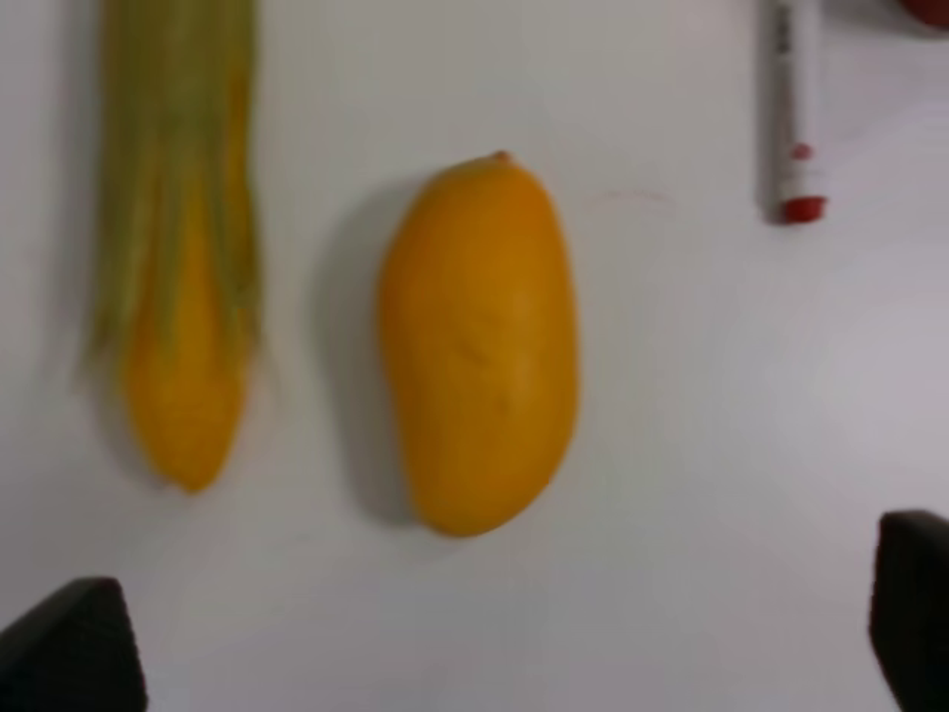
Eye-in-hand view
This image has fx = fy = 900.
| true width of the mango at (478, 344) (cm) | 5.9 |
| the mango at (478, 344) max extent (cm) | 10.9 |
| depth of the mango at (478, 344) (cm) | 25.5 |
